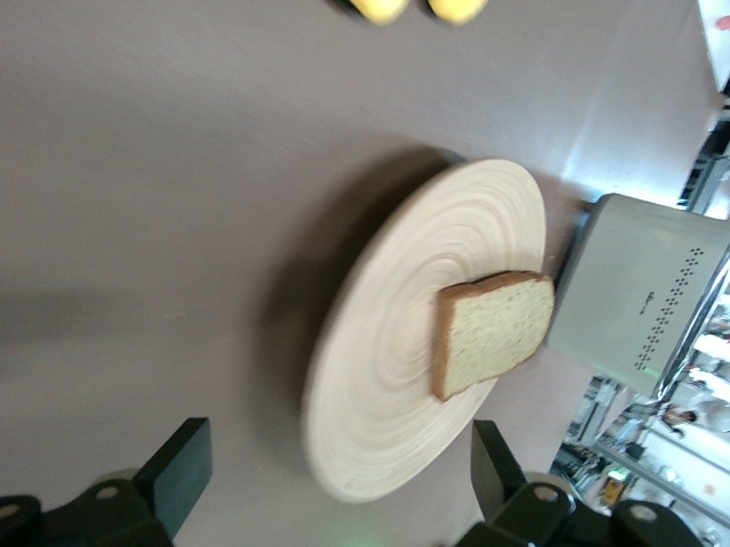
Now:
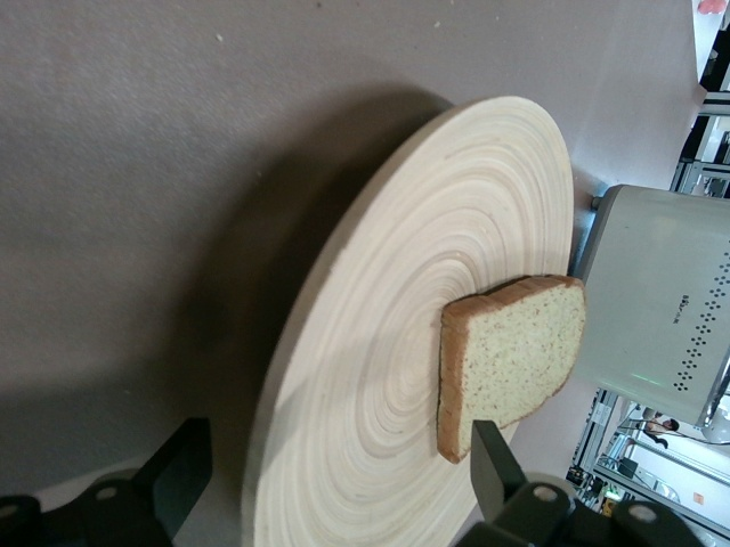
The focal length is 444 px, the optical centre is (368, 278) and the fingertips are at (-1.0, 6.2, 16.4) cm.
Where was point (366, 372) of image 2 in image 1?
[379, 332]
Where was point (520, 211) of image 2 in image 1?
[502, 225]
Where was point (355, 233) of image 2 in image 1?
[376, 251]
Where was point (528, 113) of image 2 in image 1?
[503, 166]
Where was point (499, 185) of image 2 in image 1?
[483, 209]
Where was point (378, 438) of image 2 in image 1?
[386, 377]
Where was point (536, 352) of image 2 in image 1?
[509, 328]
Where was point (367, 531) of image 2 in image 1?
[375, 438]
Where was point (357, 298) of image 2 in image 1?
[378, 286]
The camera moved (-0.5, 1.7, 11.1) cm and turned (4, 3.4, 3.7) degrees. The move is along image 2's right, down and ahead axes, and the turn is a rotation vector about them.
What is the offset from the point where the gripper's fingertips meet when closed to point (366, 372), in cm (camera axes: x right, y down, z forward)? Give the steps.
Match in image 1: (379, 332)
Lens distortion: small
Corrected for the turn = (379, 332) rotated by (-4, -3.4, -3.7) degrees = (357, 364)
Disparity in x = 357 − 366 = -9 px, too small to triangulate
Depth ≈ 20.9 cm
Right of the camera = (x − centre x) × depth / focal length = (366 − 368) × 20.9 / 444 = -0.1 cm
Down from the camera = (y − centre y) × depth / focal length = (372 − 278) × 20.9 / 444 = 4.4 cm
From the fingertips = (right, down, depth) − fingertips = (-0.1, 4.4, 20.9) − (-1.0, 6.2, 16.4) = (0.9, -1.8, 4.5) cm
Is that point where the fingertips would close? no
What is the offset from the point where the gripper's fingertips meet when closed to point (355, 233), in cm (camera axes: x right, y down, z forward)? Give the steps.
Match in image 1: (376, 251)
Lens distortion: small
Corrected for the turn = (376, 251) rotated by (-4, -3.4, -3.7) degrees = (349, 282)
Disparity in y = 282 − 233 = 49 px
Pixels from centre = 282 − 278 = 4 px
Depth = (focal length × move down − pixels from centre × move ahead) / disparity = (444 × 1.7 − 4 × 11.1) / 49 = (754.8 − 44.4) / 49 = 710.4 / 49 = 14.5 cm
Right of the camera = (x − centre x) × depth / focal length = (355 − 368) × 14.5 / 444 = -0.4 cm
Down from the camera = (y − centre y) × depth / focal length = (233 − 278) × 14.5 / 444 = -1.5 cm
From the fingertips = (right, down, depth) − fingertips = (-0.4, -1.5, 14.5) − (-1.0, 6.2, 16.4) = (0.6, -7.7, -1.9) cm
Is that point where the fingertips would close? no
